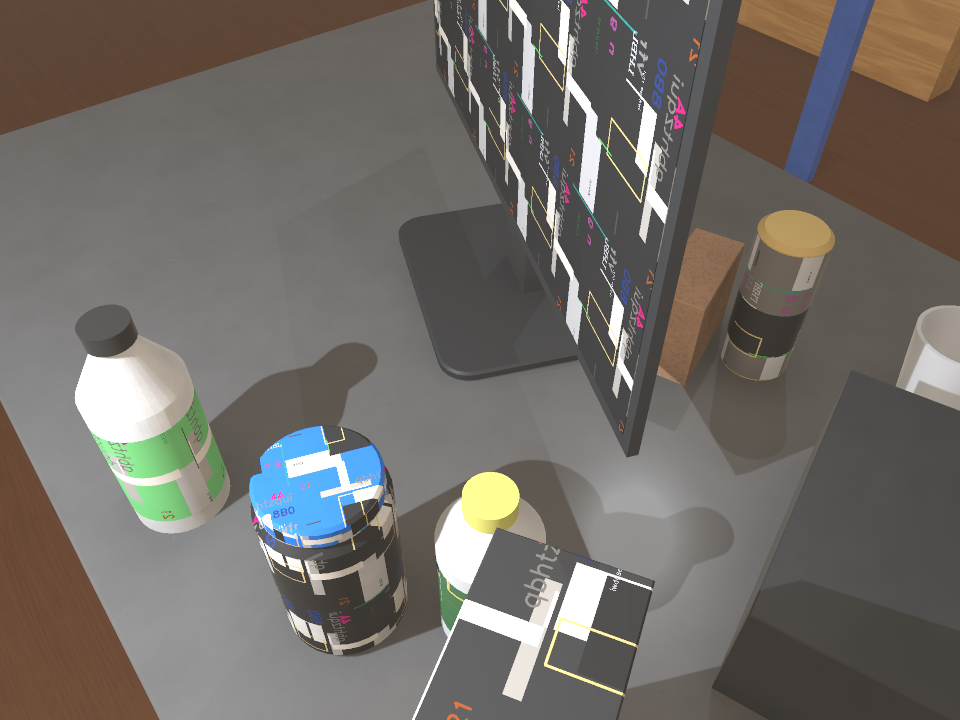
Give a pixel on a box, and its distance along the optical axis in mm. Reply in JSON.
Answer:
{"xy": [698, 301], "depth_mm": 589}

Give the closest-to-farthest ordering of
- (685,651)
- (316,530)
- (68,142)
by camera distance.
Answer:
(316,530)
(685,651)
(68,142)

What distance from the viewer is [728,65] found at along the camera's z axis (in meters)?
2.468

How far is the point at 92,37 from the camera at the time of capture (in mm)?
2621

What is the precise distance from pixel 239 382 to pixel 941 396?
0.531 m

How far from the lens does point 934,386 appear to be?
22.61 inches

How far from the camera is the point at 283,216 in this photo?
80.4 centimetres

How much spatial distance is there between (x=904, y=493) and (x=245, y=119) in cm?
78.9

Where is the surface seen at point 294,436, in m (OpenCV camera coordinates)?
(-0.100, 0.041, 0.434)

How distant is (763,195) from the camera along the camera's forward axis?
826mm

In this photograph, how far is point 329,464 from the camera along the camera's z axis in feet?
1.381

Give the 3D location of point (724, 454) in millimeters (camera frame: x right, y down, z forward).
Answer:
(182, 70, 595)

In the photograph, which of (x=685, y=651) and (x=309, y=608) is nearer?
(x=309, y=608)

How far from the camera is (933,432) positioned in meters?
0.489

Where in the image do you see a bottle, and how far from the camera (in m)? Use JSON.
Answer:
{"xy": [149, 423], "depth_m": 0.473}

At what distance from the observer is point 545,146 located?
0.534 metres

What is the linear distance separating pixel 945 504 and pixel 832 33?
64.46 inches

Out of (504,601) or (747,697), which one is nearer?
(504,601)

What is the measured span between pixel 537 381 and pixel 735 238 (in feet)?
0.901
